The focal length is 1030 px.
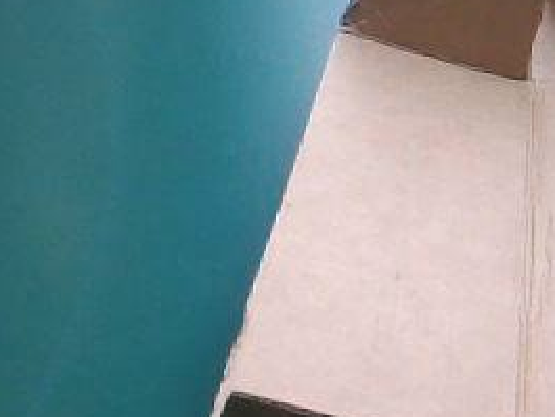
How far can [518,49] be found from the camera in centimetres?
47.9

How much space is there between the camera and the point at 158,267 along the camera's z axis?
418mm

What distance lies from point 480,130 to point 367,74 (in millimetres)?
58

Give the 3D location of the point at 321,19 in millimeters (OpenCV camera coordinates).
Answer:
(24, -101, 561)

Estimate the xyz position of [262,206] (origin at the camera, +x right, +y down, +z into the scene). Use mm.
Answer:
(-6, -1, 440)

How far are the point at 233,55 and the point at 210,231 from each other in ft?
0.463

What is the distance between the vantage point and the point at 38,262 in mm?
429

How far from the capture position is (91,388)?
370mm

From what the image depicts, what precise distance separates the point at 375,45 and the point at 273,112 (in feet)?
0.190

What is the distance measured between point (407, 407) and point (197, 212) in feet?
0.487

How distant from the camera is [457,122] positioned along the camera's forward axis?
460 mm

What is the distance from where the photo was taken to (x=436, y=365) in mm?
347

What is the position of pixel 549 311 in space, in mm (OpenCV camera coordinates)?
(99, 37, 369)

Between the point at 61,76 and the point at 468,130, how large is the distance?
216mm

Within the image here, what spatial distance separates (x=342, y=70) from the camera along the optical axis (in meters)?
0.471

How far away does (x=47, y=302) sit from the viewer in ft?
1.343

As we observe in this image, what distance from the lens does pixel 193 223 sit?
43.7cm

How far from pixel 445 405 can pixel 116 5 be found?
1.153 feet
